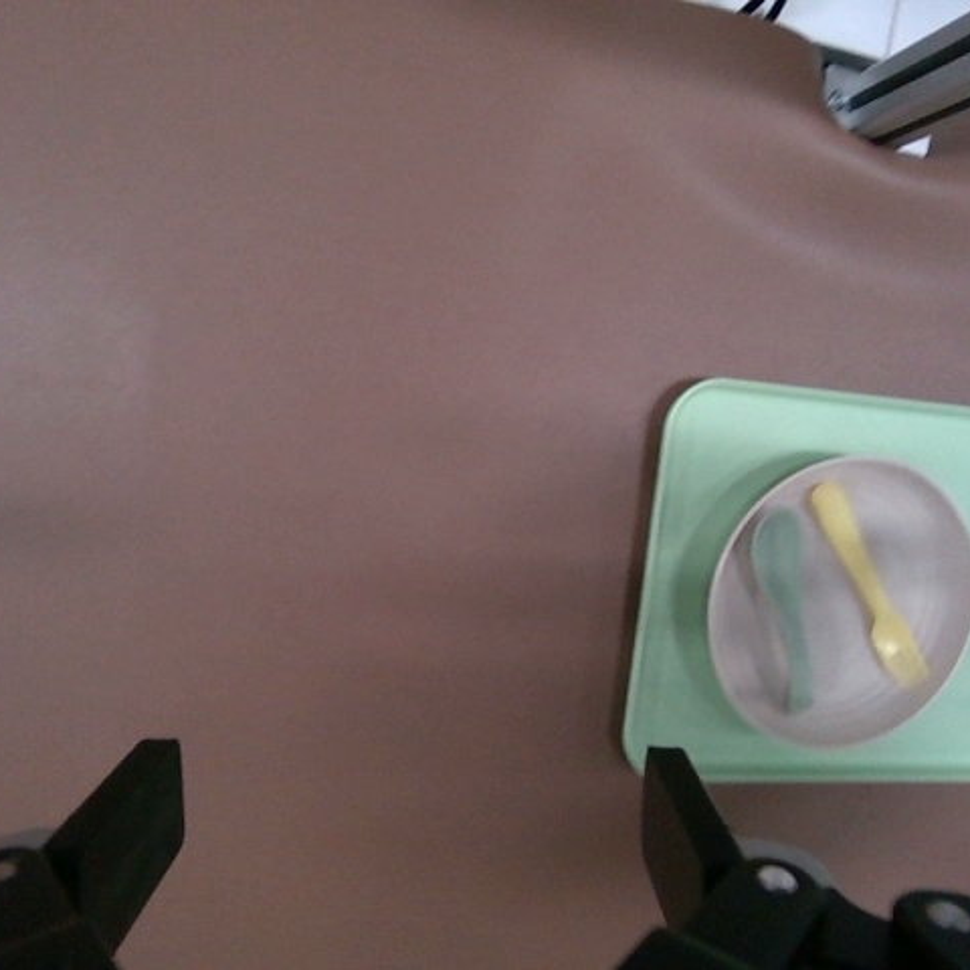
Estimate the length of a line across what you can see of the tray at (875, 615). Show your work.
Physical size ≈ 26.7 cm
Edges: (856, 780), (901, 400)
Size in the image = √((901 - 856)² + (780 - 400)²) = 383 px
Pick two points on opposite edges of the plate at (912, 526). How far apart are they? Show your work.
Physical size ≈ 19.4 cm
Edges: (842, 457), (842, 746)
Size in the image = 746 - 457 = 289 px
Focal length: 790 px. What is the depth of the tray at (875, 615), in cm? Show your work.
Distance = focal length · physical size / size in the image = 790 · 26.7 / 383 = 55.1 cm
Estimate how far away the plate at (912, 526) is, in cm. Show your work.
Distance = focal length · physical size / size in the image = 790 · 19.4 / 289 = 53.0 cm
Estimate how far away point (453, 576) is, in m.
0.484
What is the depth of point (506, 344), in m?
0.470
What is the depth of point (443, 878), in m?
0.508
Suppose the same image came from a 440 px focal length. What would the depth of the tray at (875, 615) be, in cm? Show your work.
Distance = focal length · physical size / size in the image = 440 · 26.7 / 383 = 30.7 cm
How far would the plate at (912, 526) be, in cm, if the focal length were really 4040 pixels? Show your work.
Distance = focal length · physical size / size in the image = 4040 · 19.4 / 289 = 271.2 cm
